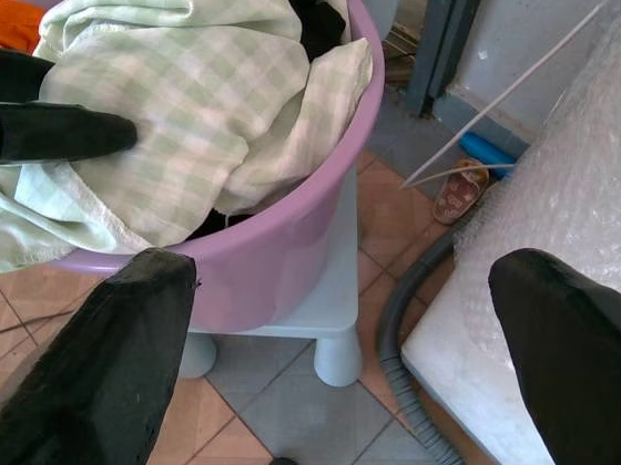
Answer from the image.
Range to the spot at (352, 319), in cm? 56cm.
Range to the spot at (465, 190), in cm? 93cm.
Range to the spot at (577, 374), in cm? 7cm.
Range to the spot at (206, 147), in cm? 27cm.
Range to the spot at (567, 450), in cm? 8cm.
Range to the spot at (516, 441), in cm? 58cm.
